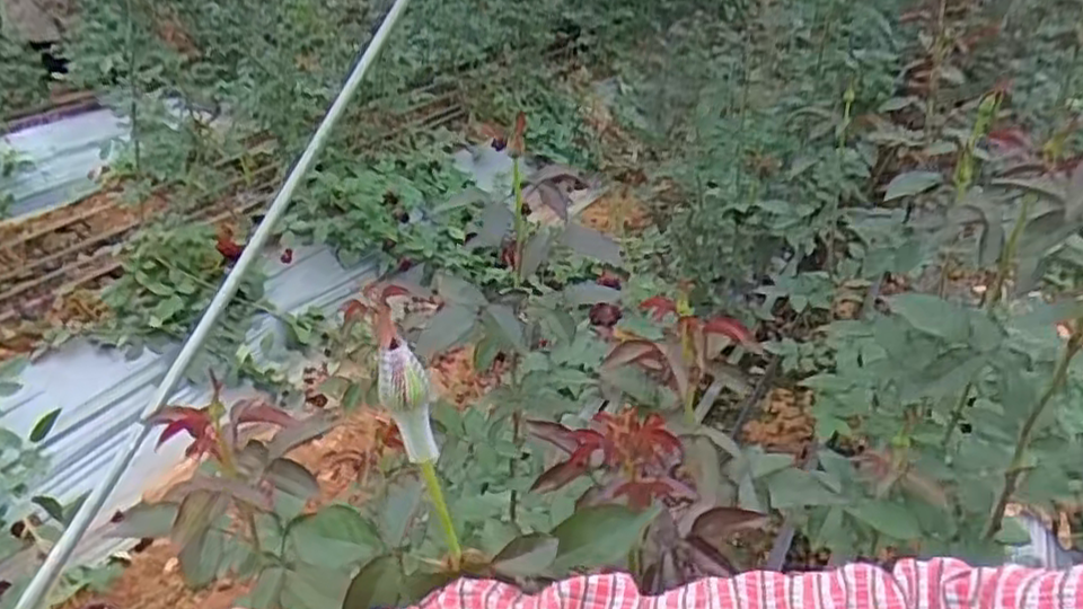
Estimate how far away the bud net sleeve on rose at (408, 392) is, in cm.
35.8
